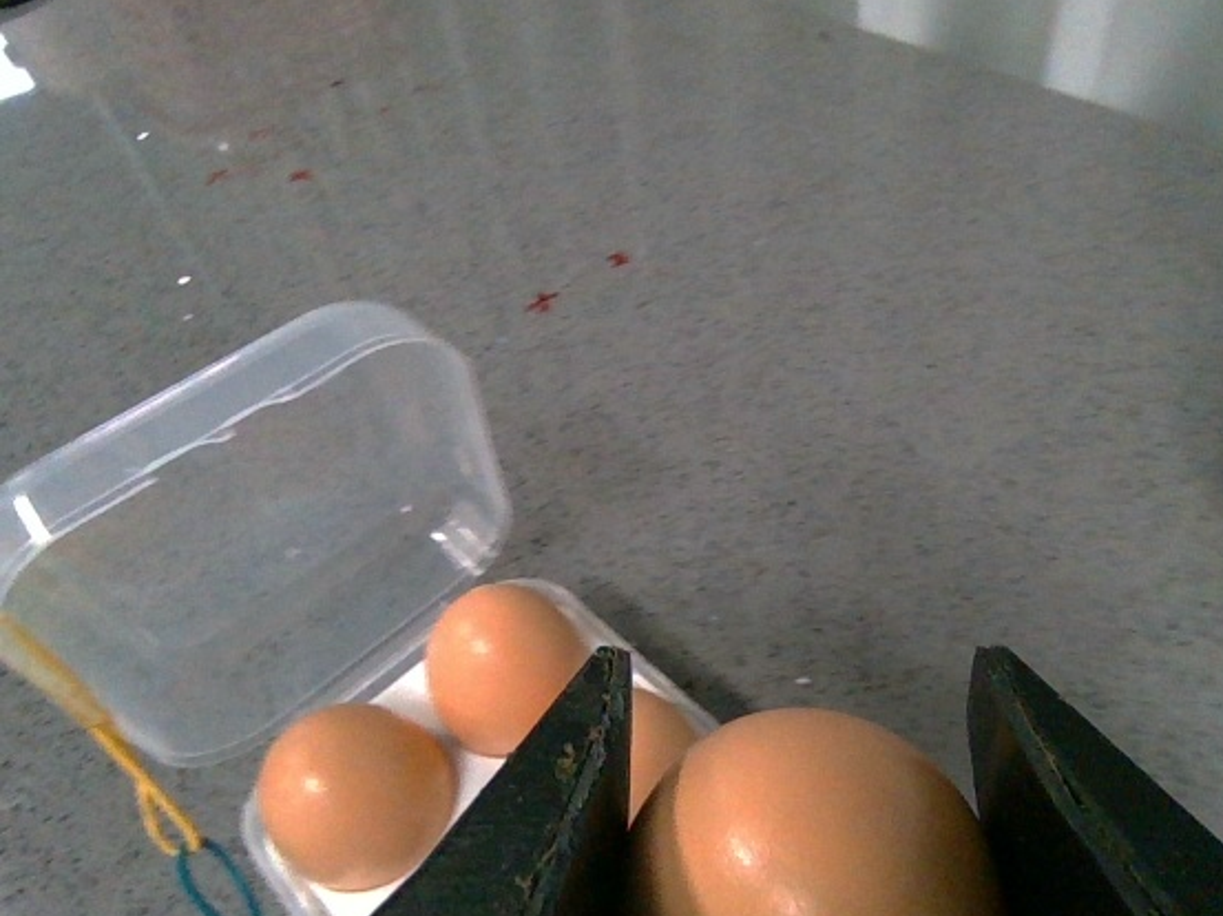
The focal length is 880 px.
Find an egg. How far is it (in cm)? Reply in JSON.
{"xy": [808, 861], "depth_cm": 7.5}
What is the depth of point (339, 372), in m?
0.176
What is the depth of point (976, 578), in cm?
29.0
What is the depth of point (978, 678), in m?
0.093
